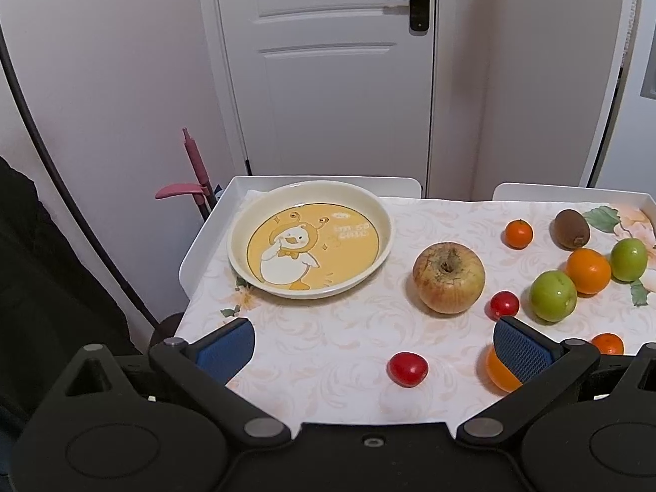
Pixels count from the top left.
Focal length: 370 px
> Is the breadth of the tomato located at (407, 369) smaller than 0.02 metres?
no
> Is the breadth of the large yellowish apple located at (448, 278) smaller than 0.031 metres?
no
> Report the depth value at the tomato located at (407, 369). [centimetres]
30.8 centimetres
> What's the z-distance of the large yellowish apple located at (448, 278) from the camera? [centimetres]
34.4 centimetres
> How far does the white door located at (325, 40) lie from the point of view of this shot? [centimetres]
114.4 centimetres
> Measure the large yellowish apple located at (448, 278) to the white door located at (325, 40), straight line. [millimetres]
1098 millimetres
